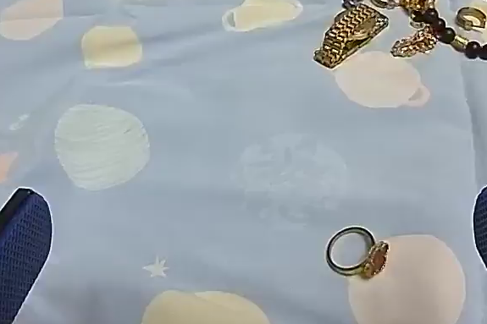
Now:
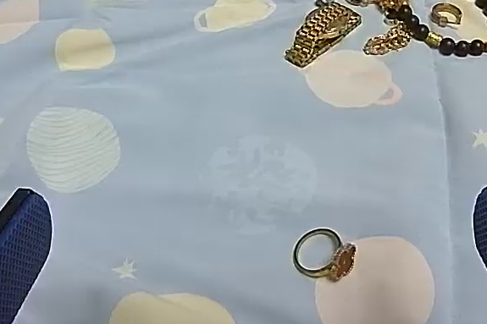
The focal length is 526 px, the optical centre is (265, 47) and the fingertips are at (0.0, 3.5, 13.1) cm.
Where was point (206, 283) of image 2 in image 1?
[239, 281]
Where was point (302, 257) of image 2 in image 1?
[335, 255]
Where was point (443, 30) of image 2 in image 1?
[468, 33]
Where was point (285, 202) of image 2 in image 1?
[317, 200]
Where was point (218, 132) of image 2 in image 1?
[248, 130]
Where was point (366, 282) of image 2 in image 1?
[398, 280]
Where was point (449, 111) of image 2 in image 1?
[476, 112]
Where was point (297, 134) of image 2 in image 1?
[328, 132]
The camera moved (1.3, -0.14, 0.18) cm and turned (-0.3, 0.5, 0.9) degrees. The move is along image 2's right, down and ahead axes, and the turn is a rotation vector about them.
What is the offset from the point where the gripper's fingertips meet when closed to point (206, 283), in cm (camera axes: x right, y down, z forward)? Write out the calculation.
Match in image 1: (239, 281)
Lens distortion: too large to triangulate
Depth by eye ≈ 19.1 cm
Right of the camera ≈ -2.3 cm
Down from the camera ≈ 9.3 cm
Offset = (right, down, depth) − fingertips = (-2.3, 9.3, 19.1) − (0.0, 3.5, 13.1) = (-2.3, 5.8, 6.0) cm
Between the fingers? no
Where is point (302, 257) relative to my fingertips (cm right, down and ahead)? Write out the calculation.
Match in image 1: (335, 255)
Lens distortion: too large to triangulate
Depth by eye ≈ 19.6 cm
Right of the camera ≈ 1.5 cm
Down from the camera ≈ 8.3 cm
Offset = (right, down, depth) − fingertips = (1.5, 8.3, 19.6) − (0.0, 3.5, 13.1) = (1.5, 4.8, 6.5) cm
Between the fingers? no
